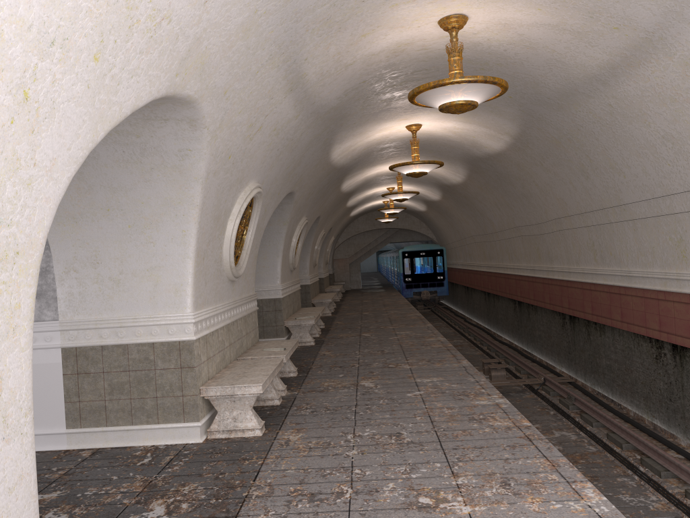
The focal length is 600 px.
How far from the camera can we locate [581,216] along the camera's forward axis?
33.6 feet

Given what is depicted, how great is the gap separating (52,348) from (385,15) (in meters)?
4.47

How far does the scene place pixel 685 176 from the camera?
674cm

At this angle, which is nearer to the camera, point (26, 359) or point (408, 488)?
point (26, 359)

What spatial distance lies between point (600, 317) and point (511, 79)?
4.58 meters

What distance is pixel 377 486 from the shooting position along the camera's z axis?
4.30 meters

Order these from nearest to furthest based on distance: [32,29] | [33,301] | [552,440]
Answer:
[32,29] → [33,301] → [552,440]

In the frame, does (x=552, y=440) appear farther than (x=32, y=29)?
Yes

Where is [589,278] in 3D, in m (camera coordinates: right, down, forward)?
(4.28, 0.35, 10.47)

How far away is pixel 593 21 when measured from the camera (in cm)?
566

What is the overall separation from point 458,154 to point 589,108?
5713mm

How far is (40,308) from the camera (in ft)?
18.8

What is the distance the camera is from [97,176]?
17.2ft

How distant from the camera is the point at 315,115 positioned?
24.8ft

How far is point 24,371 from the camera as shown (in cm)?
288

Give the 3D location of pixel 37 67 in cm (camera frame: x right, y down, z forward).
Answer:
(-130, -81, 253)

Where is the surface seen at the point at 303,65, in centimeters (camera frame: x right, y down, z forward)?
(-40, -184, 570)

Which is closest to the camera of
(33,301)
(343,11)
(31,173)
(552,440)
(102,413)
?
(31,173)

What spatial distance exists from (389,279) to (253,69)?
36.8 metres

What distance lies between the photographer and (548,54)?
6.70m

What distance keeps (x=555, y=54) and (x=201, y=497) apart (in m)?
5.71

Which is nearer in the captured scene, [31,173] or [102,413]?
[31,173]

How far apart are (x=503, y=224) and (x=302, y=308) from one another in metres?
5.69
